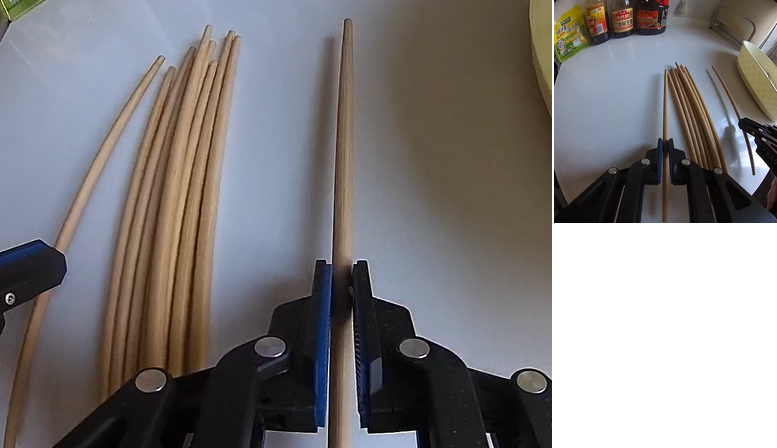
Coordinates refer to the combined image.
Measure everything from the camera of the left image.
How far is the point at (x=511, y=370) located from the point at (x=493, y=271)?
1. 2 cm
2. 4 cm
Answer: 2. 4 cm
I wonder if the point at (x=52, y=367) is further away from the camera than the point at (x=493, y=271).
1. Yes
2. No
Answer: 1. Yes
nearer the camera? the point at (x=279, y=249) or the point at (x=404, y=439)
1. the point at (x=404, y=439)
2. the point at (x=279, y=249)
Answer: 1. the point at (x=404, y=439)
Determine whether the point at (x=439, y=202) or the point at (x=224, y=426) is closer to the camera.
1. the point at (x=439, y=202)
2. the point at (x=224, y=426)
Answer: 2. the point at (x=224, y=426)
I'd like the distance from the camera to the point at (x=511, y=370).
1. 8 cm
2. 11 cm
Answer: 2. 11 cm
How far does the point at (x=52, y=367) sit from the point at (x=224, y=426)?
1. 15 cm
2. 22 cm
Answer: 1. 15 cm
